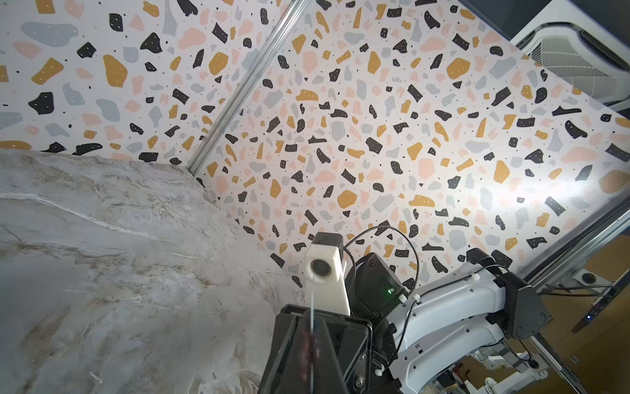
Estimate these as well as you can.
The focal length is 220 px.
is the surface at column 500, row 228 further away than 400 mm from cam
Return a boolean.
true
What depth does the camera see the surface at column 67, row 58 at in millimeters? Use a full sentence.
In this image, the depth of the surface at column 67, row 58 is roughly 382 mm.
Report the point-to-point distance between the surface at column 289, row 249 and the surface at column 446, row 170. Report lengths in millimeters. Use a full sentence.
The actual distance between the surface at column 289, row 249 and the surface at column 446, row 170 is close to 556 mm.
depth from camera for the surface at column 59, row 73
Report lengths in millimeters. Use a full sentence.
From the lens, the surface at column 59, row 73 is about 386 mm away.
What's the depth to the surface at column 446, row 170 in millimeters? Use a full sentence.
Measured from the camera, the surface at column 446, row 170 is 668 mm away.
